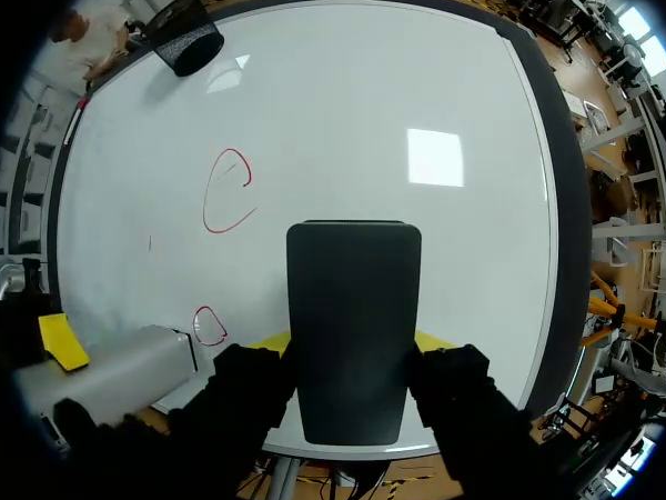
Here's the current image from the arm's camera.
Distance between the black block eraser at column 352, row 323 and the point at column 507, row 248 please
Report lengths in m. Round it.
0.18
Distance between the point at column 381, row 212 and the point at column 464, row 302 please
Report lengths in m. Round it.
0.11
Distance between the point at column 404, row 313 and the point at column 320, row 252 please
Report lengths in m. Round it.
0.04
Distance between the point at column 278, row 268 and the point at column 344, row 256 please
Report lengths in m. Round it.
0.12
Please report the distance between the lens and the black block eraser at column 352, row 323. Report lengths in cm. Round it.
9
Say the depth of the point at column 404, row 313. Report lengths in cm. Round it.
9
